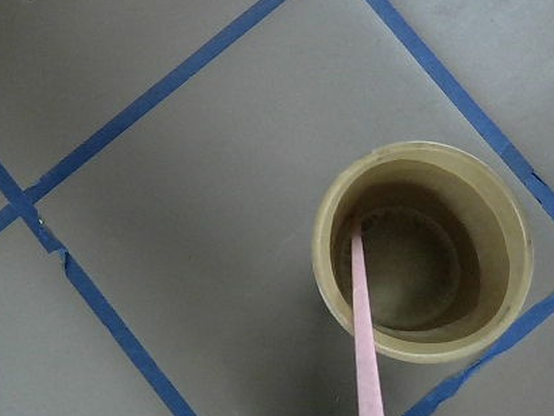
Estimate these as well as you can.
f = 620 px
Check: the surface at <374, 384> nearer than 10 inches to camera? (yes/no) yes
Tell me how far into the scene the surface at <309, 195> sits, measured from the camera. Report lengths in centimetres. About 36.3 centimetres.
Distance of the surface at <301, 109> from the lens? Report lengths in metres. I'd estimate 0.371 metres.
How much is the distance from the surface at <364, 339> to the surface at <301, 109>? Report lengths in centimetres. The distance is about 21.1 centimetres.
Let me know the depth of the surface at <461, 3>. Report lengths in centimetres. Looks like 36.7 centimetres.
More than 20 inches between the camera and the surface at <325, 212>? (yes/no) no
